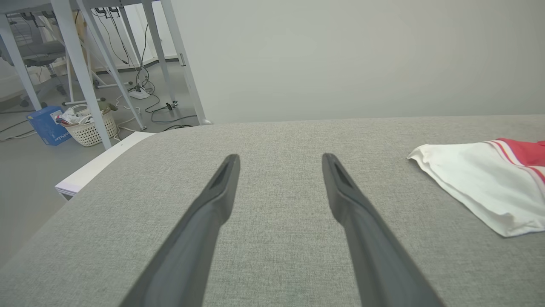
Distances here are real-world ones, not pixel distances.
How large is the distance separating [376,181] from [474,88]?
1.726 ft

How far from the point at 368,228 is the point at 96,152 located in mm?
1384

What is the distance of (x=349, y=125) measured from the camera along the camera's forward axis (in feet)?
1.17

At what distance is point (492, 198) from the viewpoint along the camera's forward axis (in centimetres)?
19.8

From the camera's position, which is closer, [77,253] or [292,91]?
[77,253]

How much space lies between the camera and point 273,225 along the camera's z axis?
0.20m

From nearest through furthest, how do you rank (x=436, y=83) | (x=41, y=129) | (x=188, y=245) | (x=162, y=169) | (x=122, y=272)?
1. (x=188, y=245)
2. (x=122, y=272)
3. (x=162, y=169)
4. (x=436, y=83)
5. (x=41, y=129)

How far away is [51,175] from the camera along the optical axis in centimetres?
94.6

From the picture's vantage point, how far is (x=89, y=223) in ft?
0.77

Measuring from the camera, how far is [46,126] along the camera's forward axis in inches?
43.88

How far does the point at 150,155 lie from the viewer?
344mm

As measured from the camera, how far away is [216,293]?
160mm

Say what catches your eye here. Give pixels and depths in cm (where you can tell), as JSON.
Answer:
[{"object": "white sleeve", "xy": [481, 187], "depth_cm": 21.1}, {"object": "white basket", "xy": [91, 128]}, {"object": "blue box", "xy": [47, 125], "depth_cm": 111.5}]

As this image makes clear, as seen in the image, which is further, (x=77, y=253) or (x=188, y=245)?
(x=77, y=253)

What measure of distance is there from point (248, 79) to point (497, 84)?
0.65 m

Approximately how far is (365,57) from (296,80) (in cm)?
18.2

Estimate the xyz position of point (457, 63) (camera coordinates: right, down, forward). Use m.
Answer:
(0.452, -0.203, 0.486)

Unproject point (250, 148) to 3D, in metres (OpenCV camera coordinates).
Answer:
(-0.033, 0.002, 0.318)
